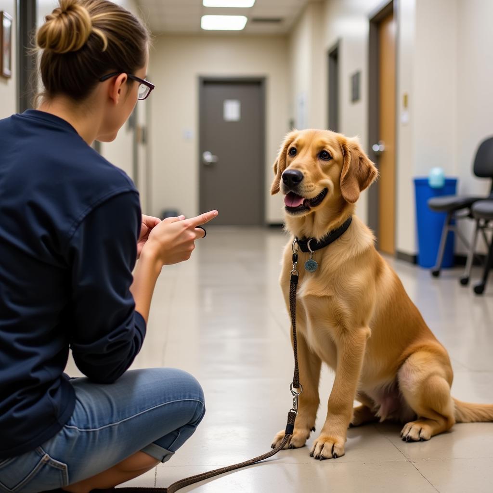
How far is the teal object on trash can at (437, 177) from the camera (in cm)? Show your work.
Edge pixels: (436, 167), (436, 188)
True size ≈ 20.6 cm
Apparent size = 188 − 167 = 21 px
Focal length ≈ 620 px
Depth = focal length × true size ÷ apparent size = 620 × 20.6 ÷ 21 = 608.2 cm
